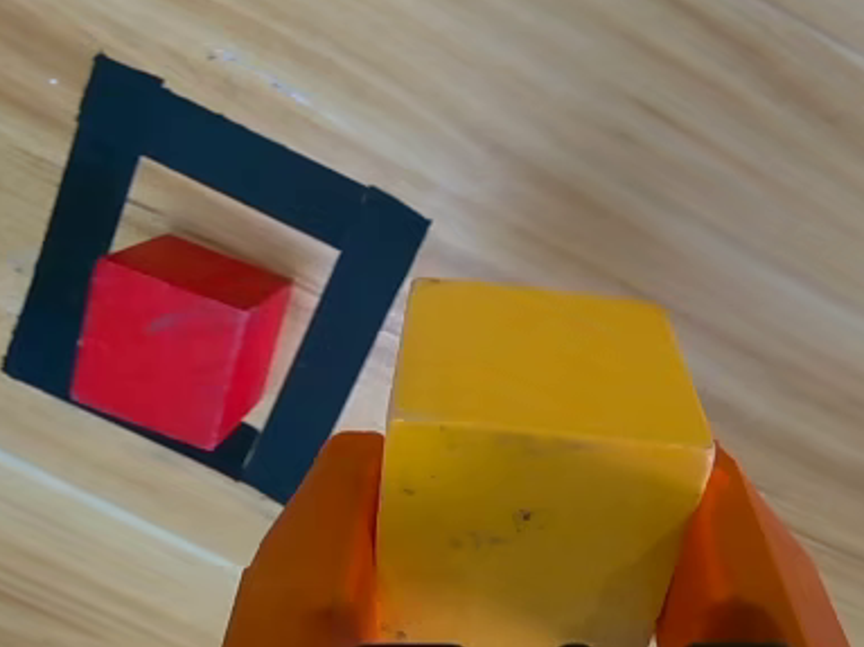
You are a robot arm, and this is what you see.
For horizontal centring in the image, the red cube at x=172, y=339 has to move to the right.
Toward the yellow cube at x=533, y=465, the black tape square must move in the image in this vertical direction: down.
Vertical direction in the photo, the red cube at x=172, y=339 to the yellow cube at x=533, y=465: down.
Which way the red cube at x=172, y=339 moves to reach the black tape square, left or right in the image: right.
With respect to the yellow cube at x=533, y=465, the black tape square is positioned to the left in the frame.
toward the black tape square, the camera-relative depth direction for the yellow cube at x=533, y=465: farther
